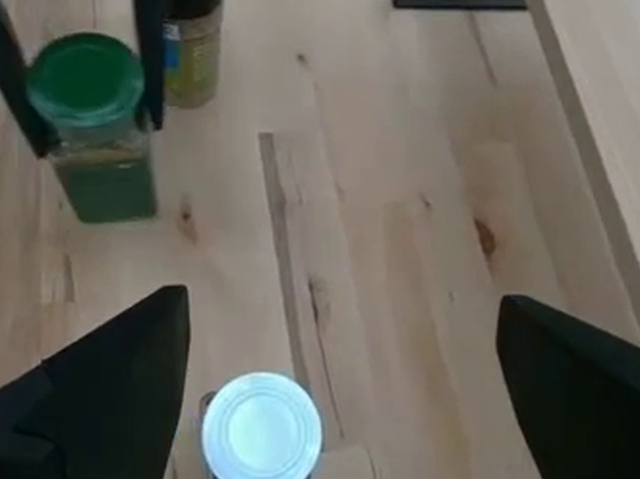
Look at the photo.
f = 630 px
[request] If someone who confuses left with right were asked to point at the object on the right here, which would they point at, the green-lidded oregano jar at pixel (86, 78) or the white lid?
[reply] the green-lidded oregano jar
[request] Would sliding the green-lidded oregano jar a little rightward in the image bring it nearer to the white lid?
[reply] yes
